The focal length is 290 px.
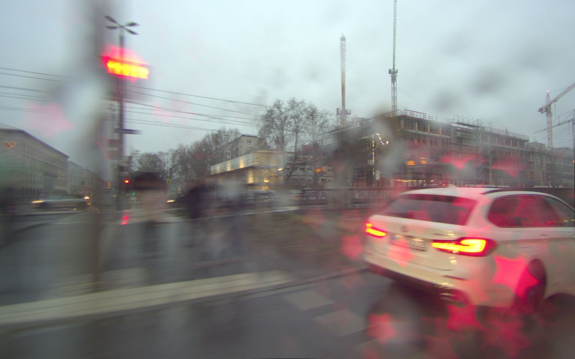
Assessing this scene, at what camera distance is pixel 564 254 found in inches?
150

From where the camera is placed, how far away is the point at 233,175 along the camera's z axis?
593 cm

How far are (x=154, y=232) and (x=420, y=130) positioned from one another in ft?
271

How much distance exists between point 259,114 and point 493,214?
10573 millimetres

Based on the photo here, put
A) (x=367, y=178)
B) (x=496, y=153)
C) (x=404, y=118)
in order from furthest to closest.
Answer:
(x=367, y=178) → (x=496, y=153) → (x=404, y=118)

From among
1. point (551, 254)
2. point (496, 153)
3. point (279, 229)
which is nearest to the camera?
point (551, 254)

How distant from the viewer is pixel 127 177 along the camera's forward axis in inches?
237

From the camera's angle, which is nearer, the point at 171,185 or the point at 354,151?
the point at 171,185

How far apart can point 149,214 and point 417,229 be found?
5.24 meters

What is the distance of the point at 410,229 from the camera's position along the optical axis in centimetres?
278

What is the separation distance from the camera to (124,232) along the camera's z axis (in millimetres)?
5841

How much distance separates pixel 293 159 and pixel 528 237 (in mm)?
65532

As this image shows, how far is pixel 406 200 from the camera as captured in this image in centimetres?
312

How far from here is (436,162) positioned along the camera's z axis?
259 ft

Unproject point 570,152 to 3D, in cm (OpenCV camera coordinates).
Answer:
(3263, -329, 3424)

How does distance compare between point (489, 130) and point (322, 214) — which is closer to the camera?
point (322, 214)

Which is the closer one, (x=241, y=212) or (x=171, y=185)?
(x=241, y=212)

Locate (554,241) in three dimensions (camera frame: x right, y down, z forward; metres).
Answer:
(3.27, 0.71, 3.64)

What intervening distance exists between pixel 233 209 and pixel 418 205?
3678mm

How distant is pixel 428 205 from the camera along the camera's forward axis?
3030mm

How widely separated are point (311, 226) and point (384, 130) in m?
74.1

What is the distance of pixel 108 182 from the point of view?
72985 mm

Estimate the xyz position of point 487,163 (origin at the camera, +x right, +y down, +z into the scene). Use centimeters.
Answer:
(1568, -136, 2334)
